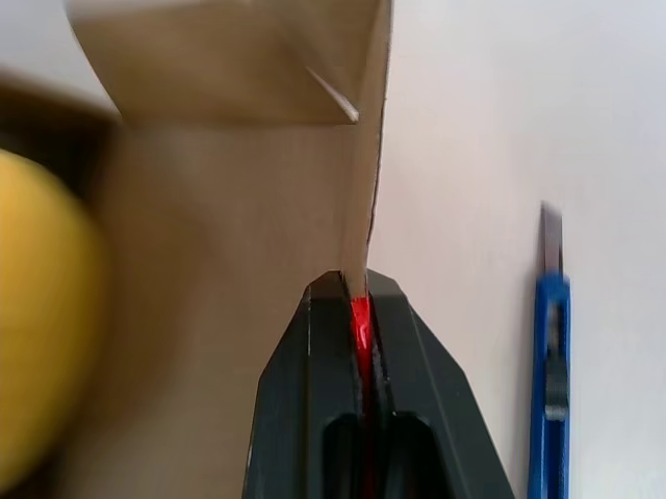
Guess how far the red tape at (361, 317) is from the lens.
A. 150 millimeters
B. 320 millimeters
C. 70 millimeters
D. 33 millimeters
C. 70 millimeters
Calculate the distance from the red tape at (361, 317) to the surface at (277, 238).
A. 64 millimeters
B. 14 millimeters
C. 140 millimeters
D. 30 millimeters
A. 64 millimeters
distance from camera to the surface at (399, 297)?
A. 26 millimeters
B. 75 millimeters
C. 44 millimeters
B. 75 millimeters
